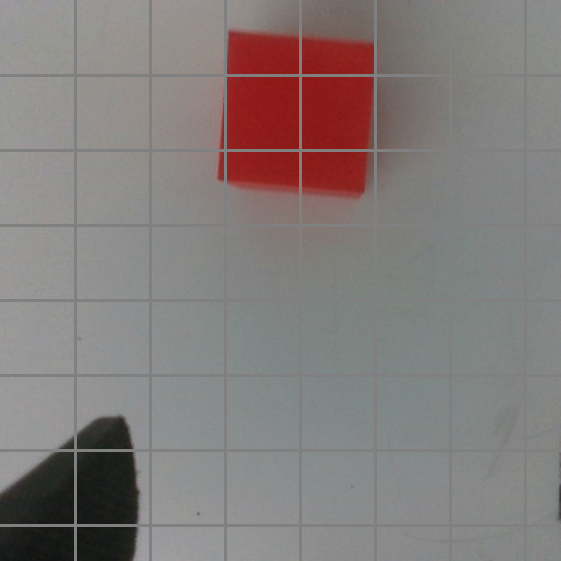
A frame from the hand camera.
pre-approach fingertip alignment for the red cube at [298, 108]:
0.6 inches to the left, 1.5 inches up.
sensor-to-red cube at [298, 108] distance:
8.9 inches.
